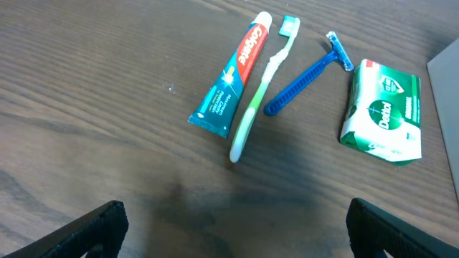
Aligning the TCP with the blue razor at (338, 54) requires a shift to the right.
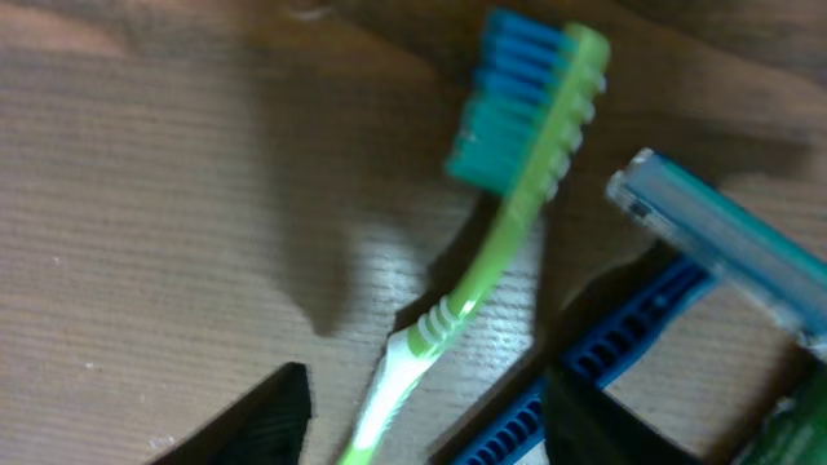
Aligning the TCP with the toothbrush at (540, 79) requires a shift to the right.
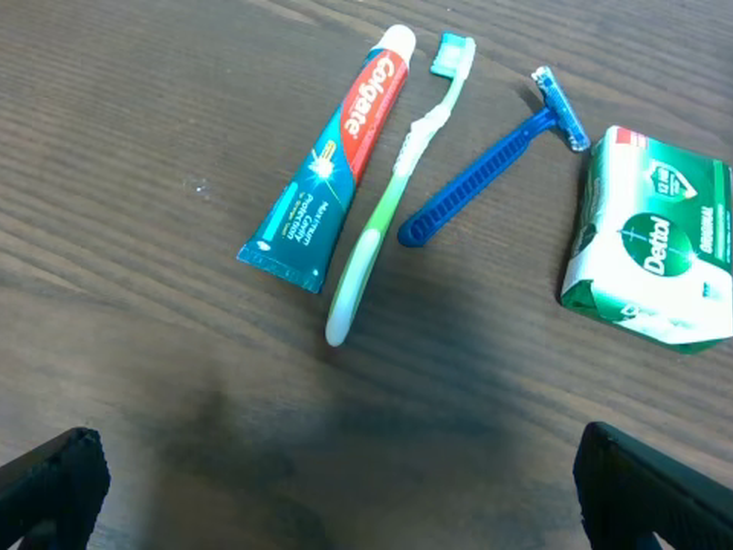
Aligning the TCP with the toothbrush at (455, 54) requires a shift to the right.
